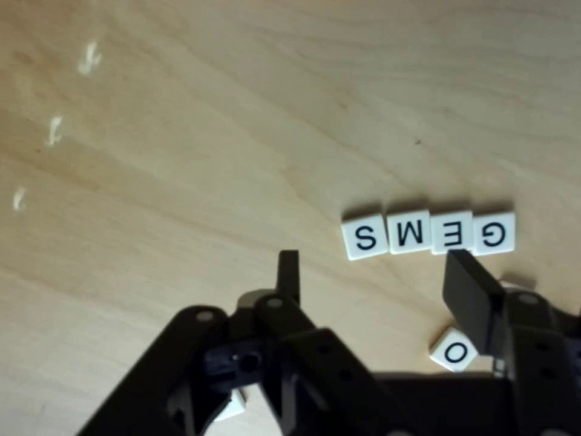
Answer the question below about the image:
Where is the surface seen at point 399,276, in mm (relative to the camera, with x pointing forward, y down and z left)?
(209, 28, -51)

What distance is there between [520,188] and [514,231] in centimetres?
2.0

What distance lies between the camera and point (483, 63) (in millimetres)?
182

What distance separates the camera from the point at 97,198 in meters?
0.199

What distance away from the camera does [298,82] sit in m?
0.184

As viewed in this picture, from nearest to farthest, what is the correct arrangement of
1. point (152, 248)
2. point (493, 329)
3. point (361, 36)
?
point (493, 329), point (361, 36), point (152, 248)

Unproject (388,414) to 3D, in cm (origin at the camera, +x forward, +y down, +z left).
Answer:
(7.4, 3.3, -1.6)

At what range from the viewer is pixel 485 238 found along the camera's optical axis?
7.84 inches

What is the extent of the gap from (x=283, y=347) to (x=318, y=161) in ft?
0.360

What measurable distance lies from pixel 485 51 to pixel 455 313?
10.6cm

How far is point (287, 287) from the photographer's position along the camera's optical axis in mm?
134

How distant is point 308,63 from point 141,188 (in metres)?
0.090

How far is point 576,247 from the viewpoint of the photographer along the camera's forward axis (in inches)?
8.03

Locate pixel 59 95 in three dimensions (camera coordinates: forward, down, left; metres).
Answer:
(0.186, -0.051, 0.096)

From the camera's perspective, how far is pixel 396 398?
0.083m

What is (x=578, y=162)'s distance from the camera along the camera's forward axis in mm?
193

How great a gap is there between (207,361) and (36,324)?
153mm

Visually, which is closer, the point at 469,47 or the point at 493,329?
the point at 493,329

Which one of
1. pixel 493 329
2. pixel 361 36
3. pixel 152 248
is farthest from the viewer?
pixel 152 248

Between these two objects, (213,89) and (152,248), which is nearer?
(213,89)

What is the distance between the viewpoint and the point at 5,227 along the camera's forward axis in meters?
0.203

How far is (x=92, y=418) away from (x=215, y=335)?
3.3 cm
